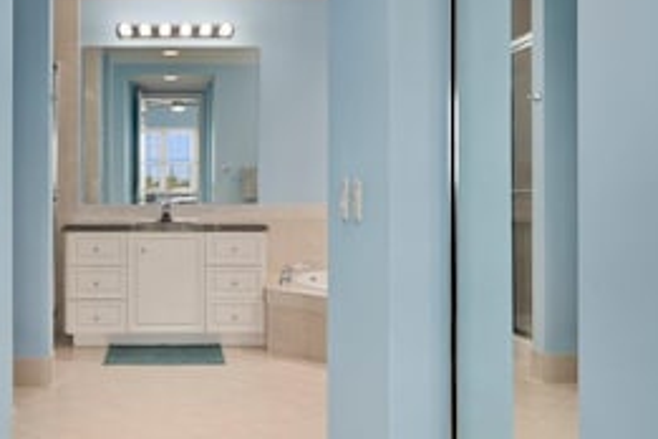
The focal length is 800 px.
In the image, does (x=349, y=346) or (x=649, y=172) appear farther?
(x=349, y=346)

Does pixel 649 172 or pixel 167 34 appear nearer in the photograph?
pixel 649 172

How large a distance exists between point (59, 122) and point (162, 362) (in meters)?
1.83

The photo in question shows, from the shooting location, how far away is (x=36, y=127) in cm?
433

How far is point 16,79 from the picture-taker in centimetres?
430

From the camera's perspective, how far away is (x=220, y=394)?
4.41 metres

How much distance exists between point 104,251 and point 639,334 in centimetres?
481

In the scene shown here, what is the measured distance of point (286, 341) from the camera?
18.2 ft

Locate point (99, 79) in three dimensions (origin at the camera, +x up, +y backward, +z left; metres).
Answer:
(1.03, -5.62, 1.69)

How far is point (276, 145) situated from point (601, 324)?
489 cm

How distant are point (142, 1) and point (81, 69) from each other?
71 cm

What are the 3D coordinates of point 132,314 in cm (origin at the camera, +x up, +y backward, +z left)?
(-68, -556, 141)

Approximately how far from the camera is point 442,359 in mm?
2133

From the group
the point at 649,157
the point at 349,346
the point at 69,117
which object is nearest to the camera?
the point at 649,157

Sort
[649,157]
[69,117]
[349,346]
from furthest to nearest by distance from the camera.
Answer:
[69,117]
[349,346]
[649,157]

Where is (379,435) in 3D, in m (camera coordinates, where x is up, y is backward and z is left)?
(-0.56, -2.19, -0.12)

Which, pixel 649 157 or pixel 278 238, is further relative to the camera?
pixel 278 238

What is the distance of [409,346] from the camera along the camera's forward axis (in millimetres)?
2111

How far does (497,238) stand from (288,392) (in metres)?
2.83

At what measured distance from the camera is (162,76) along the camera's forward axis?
5805 millimetres

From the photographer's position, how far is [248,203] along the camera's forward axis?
19.6 feet

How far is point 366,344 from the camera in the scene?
91.1 inches

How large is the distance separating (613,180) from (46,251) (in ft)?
12.5
